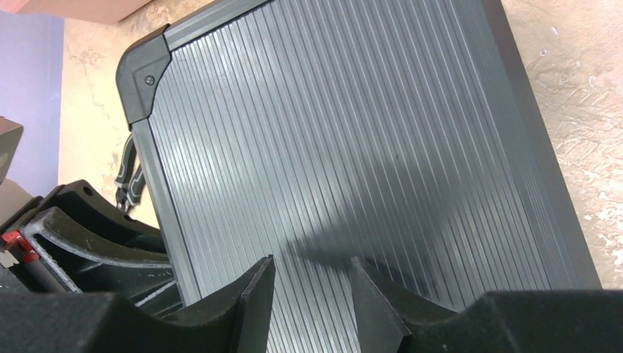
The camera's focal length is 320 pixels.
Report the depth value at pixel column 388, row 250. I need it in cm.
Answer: about 14.0 cm
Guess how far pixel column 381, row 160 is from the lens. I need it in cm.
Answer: about 13.8 cm
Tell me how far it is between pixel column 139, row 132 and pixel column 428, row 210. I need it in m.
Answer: about 0.148 m
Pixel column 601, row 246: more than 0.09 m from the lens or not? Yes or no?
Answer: yes
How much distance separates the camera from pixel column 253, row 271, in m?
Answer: about 0.113 m
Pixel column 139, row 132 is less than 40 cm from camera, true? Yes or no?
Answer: yes
